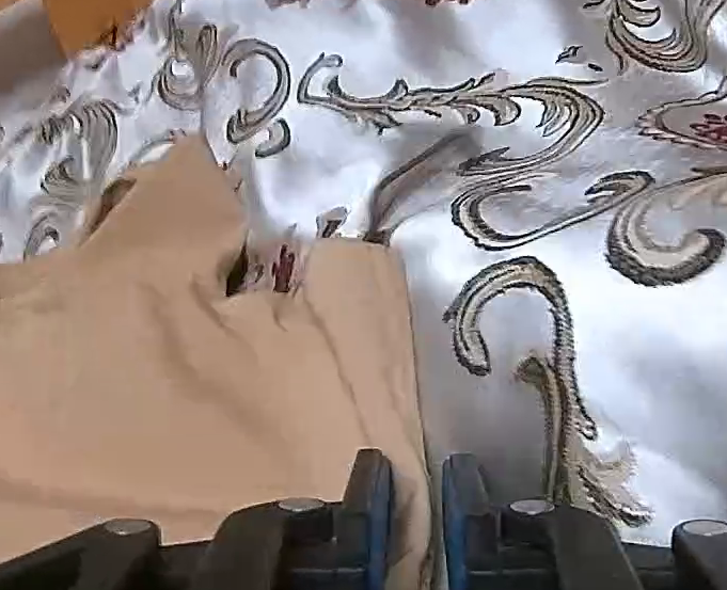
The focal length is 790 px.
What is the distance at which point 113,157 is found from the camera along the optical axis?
1.417 ft

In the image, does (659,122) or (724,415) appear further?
(659,122)

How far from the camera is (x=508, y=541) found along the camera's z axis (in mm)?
98

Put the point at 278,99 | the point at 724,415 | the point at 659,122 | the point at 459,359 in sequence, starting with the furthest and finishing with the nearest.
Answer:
1. the point at 278,99
2. the point at 659,122
3. the point at 459,359
4. the point at 724,415

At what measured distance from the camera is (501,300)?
6.36 inches

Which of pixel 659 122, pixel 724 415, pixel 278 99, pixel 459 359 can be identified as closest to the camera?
pixel 724 415

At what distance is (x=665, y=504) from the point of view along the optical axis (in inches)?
4.48

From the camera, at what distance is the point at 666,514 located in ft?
0.369

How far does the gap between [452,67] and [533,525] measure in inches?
10.38

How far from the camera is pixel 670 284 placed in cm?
13.2

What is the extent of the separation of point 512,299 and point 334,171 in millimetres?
155

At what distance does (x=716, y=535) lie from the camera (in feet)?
0.276

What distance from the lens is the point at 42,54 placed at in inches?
24.31

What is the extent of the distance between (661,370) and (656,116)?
0.439 feet

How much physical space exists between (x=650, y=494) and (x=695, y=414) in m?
0.015

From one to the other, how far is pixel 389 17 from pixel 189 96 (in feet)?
0.434

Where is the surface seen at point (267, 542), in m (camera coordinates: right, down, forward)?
(-0.011, 0.028, 0.087)

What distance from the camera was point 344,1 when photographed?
0.379 meters

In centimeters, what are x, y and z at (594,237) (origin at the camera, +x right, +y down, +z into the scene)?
(4.7, -1.2, 15.5)

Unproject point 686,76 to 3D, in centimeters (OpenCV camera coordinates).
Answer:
(10.9, -7.4, 24.2)

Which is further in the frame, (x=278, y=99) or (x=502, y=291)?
(x=278, y=99)

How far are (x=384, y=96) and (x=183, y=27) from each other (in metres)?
0.200

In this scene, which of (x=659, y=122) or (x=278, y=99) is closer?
(x=659, y=122)
